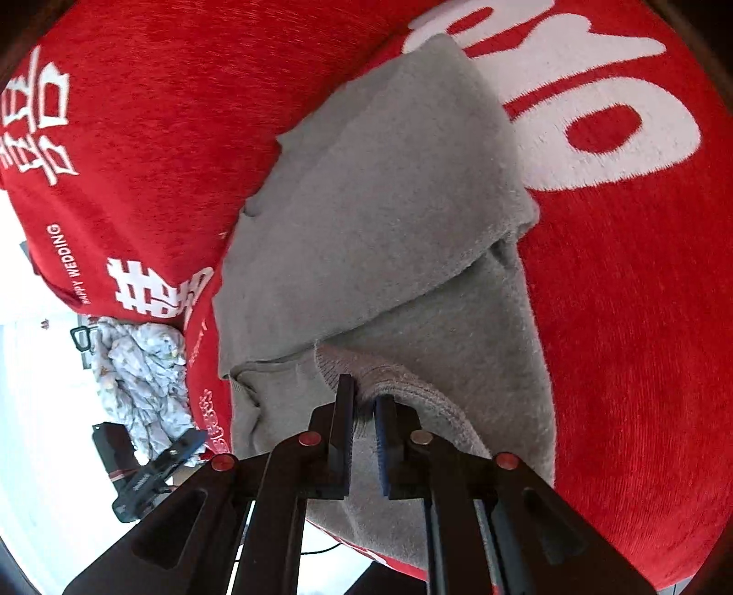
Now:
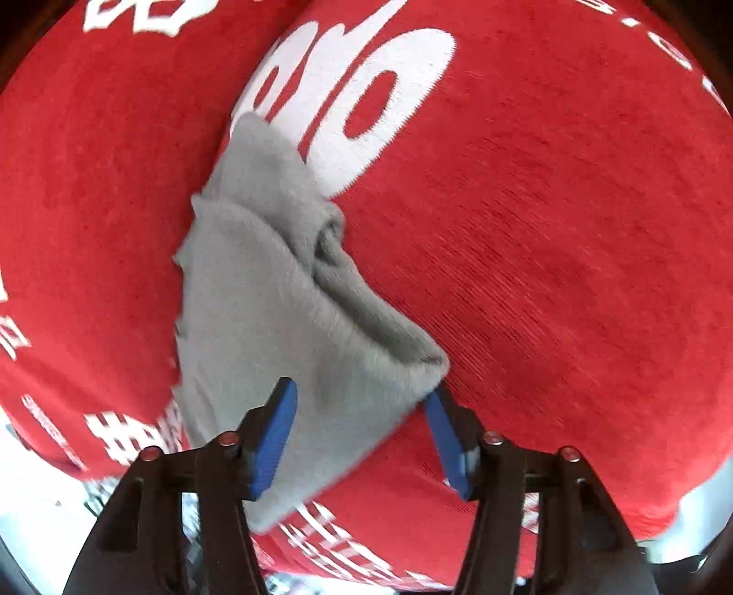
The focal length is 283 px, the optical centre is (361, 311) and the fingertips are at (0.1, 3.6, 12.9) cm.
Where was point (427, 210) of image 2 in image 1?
[616, 275]
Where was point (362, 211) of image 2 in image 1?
[554, 227]
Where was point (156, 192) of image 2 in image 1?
[290, 66]
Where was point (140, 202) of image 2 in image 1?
[268, 67]
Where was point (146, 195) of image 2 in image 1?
[278, 64]
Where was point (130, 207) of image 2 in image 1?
[254, 69]
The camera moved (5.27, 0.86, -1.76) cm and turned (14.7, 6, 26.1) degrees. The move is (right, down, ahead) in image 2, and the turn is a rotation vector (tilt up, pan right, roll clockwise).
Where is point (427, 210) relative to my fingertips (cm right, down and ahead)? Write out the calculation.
In image 1: (616, 275)
Lens distortion: too large to triangulate
Depth by eye ≈ 11.2 cm
Right of the camera ≈ 2.8 cm
Down from the camera ≈ -4.2 cm
From the fingertips = (right, down, depth) − fingertips = (2.8, -4.2, 11.2) − (0.1, 3.6, 12.9) = (2.7, -7.8, -1.7) cm
Is that point where the fingertips would close? no
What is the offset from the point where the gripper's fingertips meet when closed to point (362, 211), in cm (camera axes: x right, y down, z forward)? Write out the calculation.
In image 1: (554, 227)
Lens distortion: too large to triangulate
Depth by eye ≈ 13.1 cm
Right of the camera ≈ 0.0 cm
Down from the camera ≈ -4.8 cm
From the fingertips = (right, down, depth) − fingertips = (0.0, -4.8, 13.1) − (0.1, 3.6, 12.9) = (-0.1, -8.4, 0.2) cm
Is that point where the fingertips would close? no
